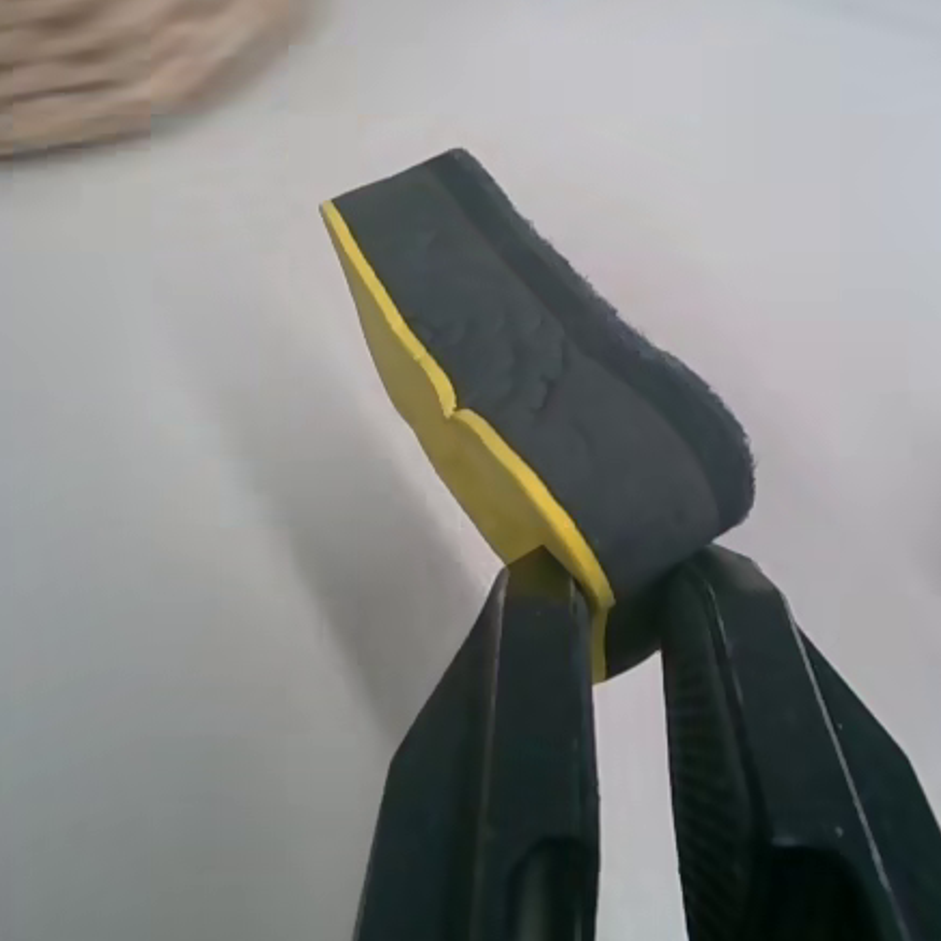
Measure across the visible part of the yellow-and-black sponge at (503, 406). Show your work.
Actual size: about 3.1 cm
Endpoints: (433, 465), (615, 313)
Apparent size = sqrt((615 - 433)^2 + (465 - 313)^2) = 237 px
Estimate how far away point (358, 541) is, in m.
0.19
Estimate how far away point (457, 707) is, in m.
0.07
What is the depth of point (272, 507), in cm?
19.8
